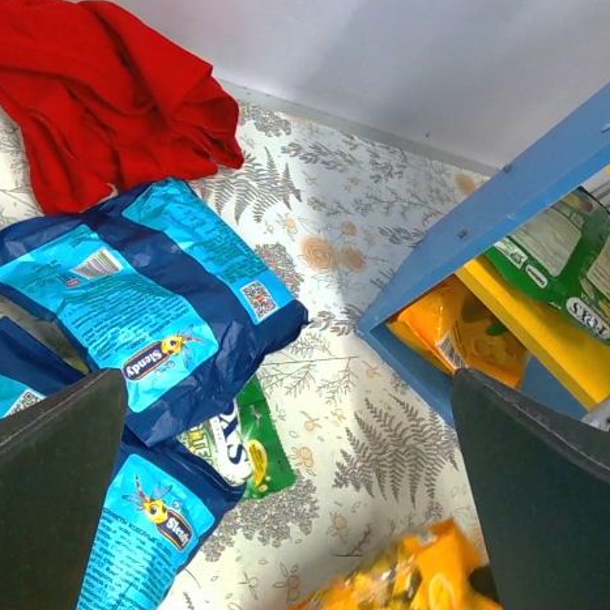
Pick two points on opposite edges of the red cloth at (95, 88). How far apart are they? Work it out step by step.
True size ≈ 15.9 cm
Endpoints: (6, 113), (200, 60)
Apparent size = sqrt((200 - 6)^2 + (113 - 60)^2) = 201 px
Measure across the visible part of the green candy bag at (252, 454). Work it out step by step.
True size ≈ 6.9 cm
Endpoints: (221, 414), (280, 489)
Apparent size = sqrt((280 - 221)^2 + (489 - 414)^2) = 95 px
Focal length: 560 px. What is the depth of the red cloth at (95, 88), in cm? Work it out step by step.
Depth = focal length * true size / apparent size = 560 * 15.9 / 201 = 44.3 cm
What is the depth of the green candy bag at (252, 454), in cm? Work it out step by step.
Depth = focal length * true size / apparent size = 560 * 6.9 / 95 = 40.7 cm
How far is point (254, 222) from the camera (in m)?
0.537
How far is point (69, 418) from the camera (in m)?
0.111
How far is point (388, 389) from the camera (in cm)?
52.8
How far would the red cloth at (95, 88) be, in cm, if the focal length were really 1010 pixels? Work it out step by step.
Depth = focal length * true size / apparent size = 1010 * 15.9 / 201 = 79.9 cm
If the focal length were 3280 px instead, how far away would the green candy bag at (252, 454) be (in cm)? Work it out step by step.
Depth = focal length * true size / apparent size = 3280 * 6.9 / 95 = 238.2 cm
